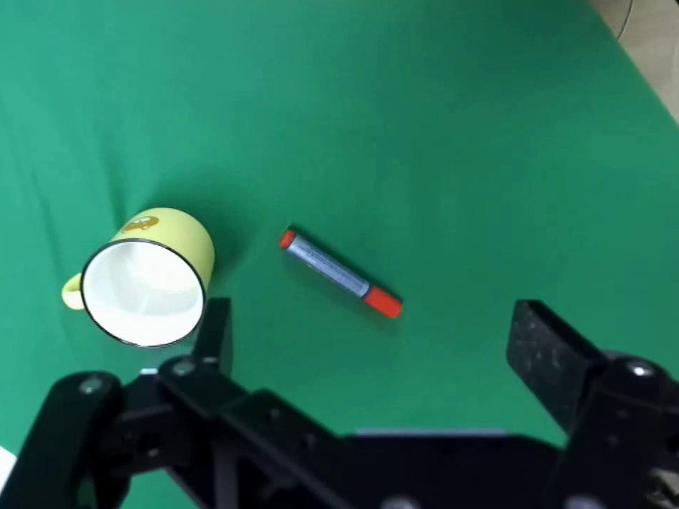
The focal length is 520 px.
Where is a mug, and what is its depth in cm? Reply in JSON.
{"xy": [186, 237], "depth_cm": 41.2}
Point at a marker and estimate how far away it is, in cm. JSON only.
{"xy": [326, 266], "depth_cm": 45.2}
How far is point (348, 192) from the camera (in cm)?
43.8
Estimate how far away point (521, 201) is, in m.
0.43
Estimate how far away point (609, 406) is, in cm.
9.5
